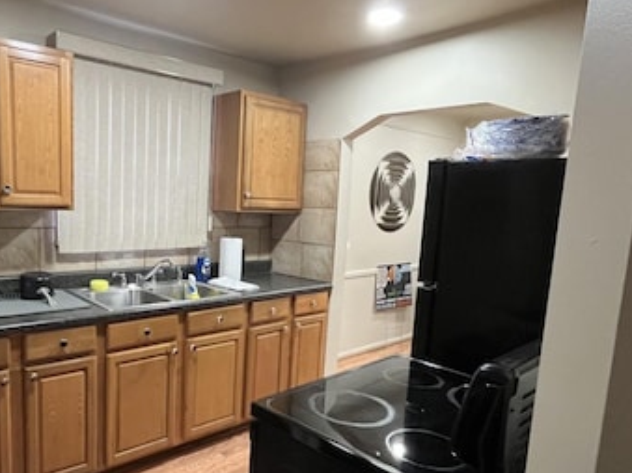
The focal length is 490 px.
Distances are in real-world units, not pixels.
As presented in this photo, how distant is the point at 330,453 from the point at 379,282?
3.89 meters

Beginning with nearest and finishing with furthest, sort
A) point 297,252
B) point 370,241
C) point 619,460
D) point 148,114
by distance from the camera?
1. point 619,460
2. point 148,114
3. point 297,252
4. point 370,241

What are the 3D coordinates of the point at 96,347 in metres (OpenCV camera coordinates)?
(-1.06, 0.53, 2.14)

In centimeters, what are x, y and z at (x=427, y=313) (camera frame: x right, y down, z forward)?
(42, 31, 204)

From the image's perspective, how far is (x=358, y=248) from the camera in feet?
15.4

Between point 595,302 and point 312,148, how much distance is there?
3011 millimetres

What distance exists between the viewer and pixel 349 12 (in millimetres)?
2629

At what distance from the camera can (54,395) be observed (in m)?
2.00

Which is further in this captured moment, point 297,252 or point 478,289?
point 297,252

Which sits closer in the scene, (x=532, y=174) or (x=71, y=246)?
(x=532, y=174)

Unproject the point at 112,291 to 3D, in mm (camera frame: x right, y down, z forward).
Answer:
(-1209, 324, 2684)

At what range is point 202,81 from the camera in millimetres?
3156

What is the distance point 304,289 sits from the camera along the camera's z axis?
3193mm

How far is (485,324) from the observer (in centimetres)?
190

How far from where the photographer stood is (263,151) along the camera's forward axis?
3.31 metres

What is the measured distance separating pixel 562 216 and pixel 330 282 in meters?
2.71

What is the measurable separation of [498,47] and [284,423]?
2.29 m

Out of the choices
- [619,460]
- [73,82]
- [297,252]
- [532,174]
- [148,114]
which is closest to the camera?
[619,460]

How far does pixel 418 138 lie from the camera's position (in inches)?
203

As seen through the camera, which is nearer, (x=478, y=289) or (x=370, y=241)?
(x=478, y=289)

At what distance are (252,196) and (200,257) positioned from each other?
55cm

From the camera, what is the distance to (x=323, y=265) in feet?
11.6

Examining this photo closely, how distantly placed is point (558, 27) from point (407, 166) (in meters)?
2.57
